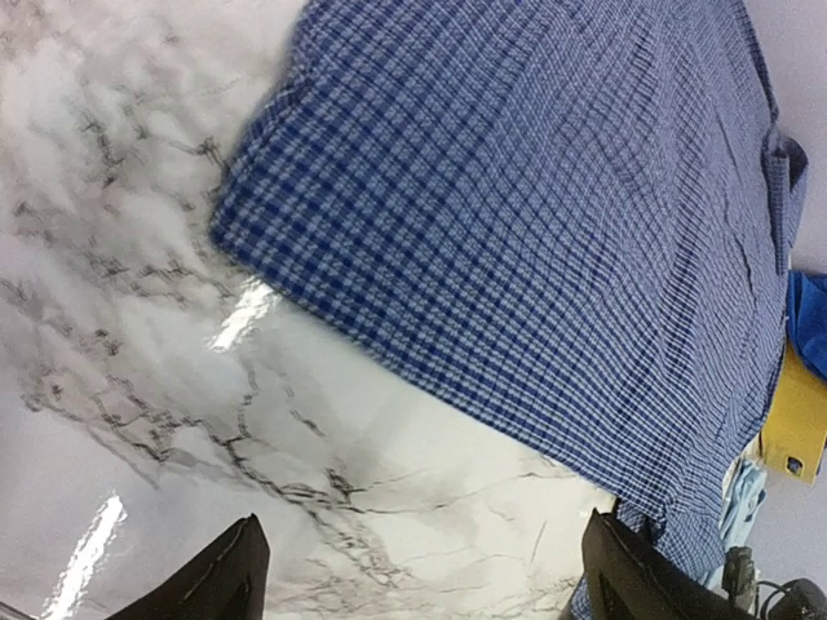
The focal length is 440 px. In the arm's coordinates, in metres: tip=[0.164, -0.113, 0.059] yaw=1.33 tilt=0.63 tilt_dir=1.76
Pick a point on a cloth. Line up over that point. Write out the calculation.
Cloth: at (535, 199)
Spot straight below the gripper: (333, 455)
Gap right in the picture ≈ 0.095 m
Gap up in the picture ≈ 0.086 m
Picture right, in the arm's axes = (cos(yaw), sin(yaw)) = (cos(1.33), sin(1.33)) = (0.238, 0.971)
Picture up, in the arm's axes = (-sin(yaw), cos(yaw)) = (-0.971, 0.238)
Move = gap right × picture right + gap up × picture up = 0.095 × (0.238, 0.971) + 0.086 × (-0.971, 0.238) = (-0.061, 0.113) m
New position = tip + move = (0.164, -0.113) + (-0.061, 0.113) = (0.103, 0.000) m
Length of the move = √((-0.061)² + 0.113²) = 0.128 m
Lined up already (within 0.02 m)? 0.128 ≥ 0.02, so no
